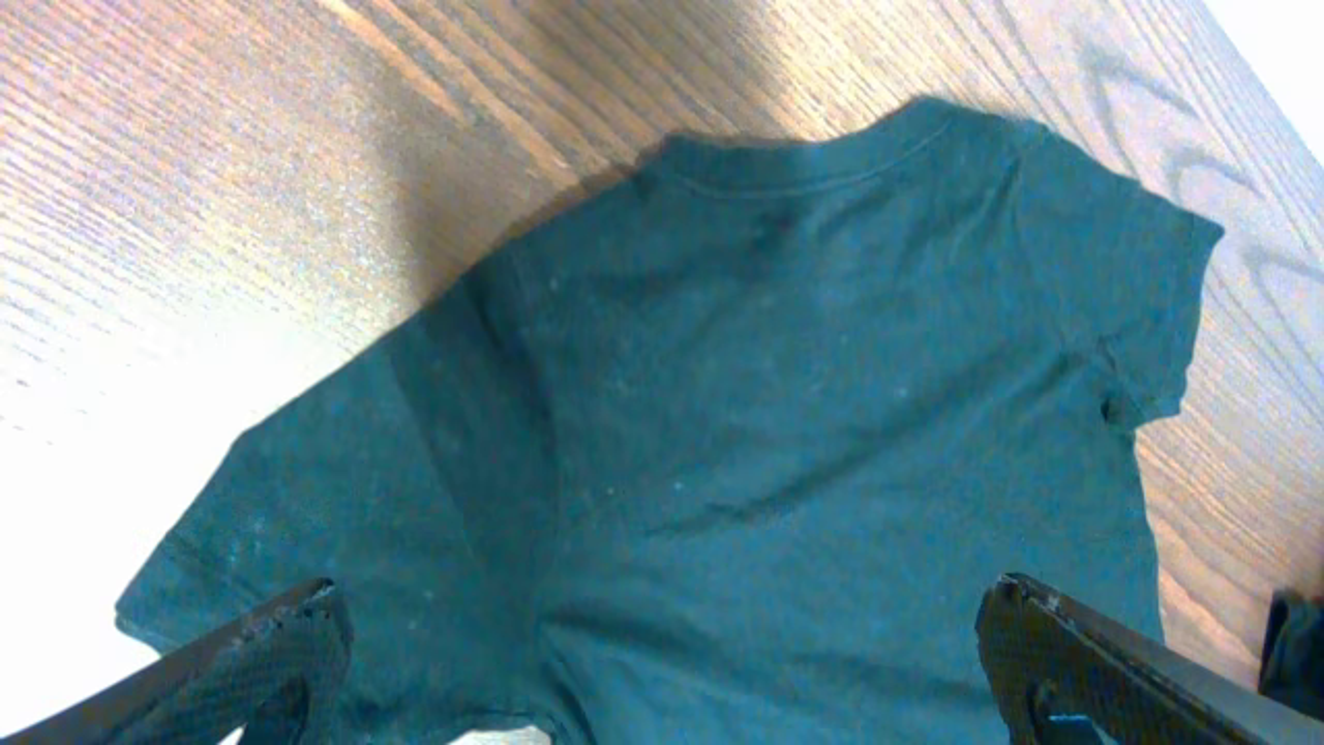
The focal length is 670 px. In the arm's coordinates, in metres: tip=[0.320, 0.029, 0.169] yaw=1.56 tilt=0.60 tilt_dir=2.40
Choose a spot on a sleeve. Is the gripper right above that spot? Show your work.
Sleeve: pixel (1114, 245)
Where the gripper would land: (471, 447)
Gap right in the image: about 0.378 m
Gap up in the image: about 0.108 m
Image right, in the arm's axes = (cos(yaw), sin(yaw)) = (cos(1.56), sin(1.56)) = (0.011, 1.000)
Image up, in the arm's axes = (-sin(yaw), cos(yaw)) = (-1.000, 0.011)
Move = gap right * image right + gap up * image up = 0.378 * (0.011, 1.000) + 0.108 * (-1.000, 0.011) = (-0.104, 0.379) m
Goal = tip + move = (0.320, 0.029) + (-0.104, 0.379) = (0.216, 0.408) m
Length of the move = sqrt((-0.104)^2 + 0.379^2) = 0.393 m
Lined up (within 0.02 m)? 0.393 >= 0.02, so no
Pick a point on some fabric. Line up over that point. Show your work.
Fabric: pixel (665, 489)
Where the gripper would land: (471, 447)
Gap right in the image: about 0.082 m
Gap up in the image: about -0.021 m
Image right, in the arm's axes = (cos(yaw), sin(yaw)) = (cos(1.56), sin(1.56)) = (0.011, 1.000)
Image up, in the arm's axes = (-sin(yaw), cos(yaw)) = (-1.000, 0.011)
Move = gap right * image right + gap up * image up = 0.082 * (0.011, 1.000) + (-0.021) * (-1.000, 0.011) = (0.022, 0.082) m
Goal = tip + move = (0.320, 0.029) + (0.022, 0.082) = (0.342, 0.111) m
Length of the move = sqrt(0.022^2 + 0.082^2) = 0.085 m
Already lined up (within 0.02 m)? 0.085 >= 0.02, so no
